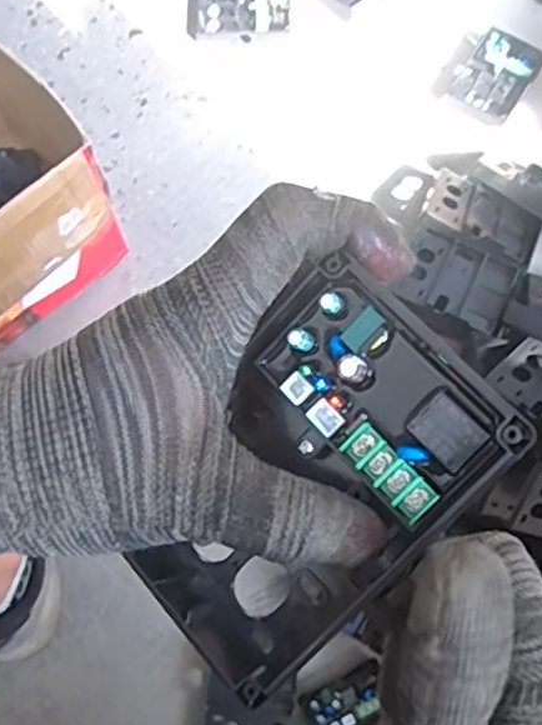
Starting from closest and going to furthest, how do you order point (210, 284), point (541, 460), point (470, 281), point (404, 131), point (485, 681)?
point (485, 681)
point (210, 284)
point (541, 460)
point (470, 281)
point (404, 131)

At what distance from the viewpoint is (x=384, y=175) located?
88.1 cm

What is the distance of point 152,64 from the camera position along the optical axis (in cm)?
92.6

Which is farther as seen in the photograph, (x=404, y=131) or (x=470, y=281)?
(x=404, y=131)

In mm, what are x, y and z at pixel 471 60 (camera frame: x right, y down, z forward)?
(250, -376, 894)

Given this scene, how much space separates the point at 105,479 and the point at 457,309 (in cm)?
62.2

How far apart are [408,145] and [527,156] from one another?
14.5 cm

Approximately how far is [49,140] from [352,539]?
2.668 feet

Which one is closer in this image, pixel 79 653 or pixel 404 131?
pixel 79 653

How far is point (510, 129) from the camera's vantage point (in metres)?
0.878

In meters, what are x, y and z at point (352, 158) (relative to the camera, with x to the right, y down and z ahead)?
(0.101, -0.251, 0.886)

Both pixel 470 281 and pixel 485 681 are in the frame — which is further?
pixel 470 281

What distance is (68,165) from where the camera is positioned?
670mm

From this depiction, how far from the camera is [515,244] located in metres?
0.806

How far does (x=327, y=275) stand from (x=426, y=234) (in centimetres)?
60.6

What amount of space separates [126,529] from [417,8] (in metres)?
0.898

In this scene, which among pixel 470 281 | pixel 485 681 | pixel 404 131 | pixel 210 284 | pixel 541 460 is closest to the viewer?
pixel 485 681

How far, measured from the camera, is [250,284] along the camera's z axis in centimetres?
21.8

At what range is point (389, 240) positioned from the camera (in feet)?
0.735

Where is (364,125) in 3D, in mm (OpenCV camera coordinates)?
(115, -292, 888)

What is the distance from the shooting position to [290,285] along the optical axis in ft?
0.756

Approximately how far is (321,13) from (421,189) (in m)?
0.272

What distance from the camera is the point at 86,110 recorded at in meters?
0.908
